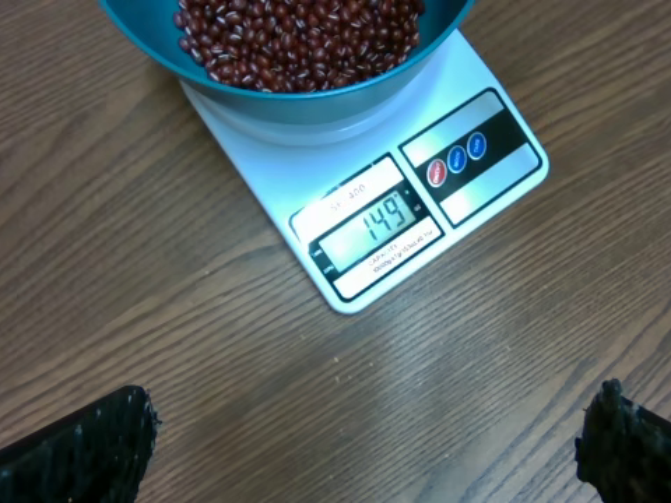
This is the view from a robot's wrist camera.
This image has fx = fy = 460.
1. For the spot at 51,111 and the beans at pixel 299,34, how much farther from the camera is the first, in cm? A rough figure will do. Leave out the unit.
5
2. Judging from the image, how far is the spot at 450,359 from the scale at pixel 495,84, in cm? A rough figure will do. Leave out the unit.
16
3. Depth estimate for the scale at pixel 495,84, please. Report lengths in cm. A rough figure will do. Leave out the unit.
26
